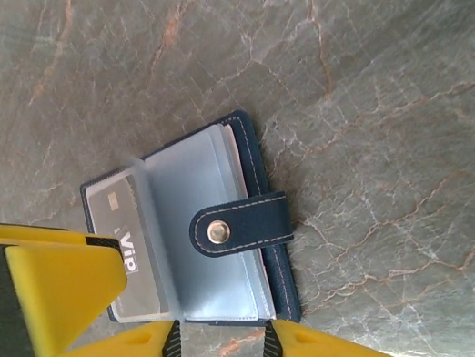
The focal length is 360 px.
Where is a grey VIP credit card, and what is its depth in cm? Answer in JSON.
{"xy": [115, 209], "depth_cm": 23.0}
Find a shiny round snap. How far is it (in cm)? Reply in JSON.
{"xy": [218, 229], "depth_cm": 15.2}
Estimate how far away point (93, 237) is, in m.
0.176
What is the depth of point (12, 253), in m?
0.095
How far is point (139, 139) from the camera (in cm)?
22.4
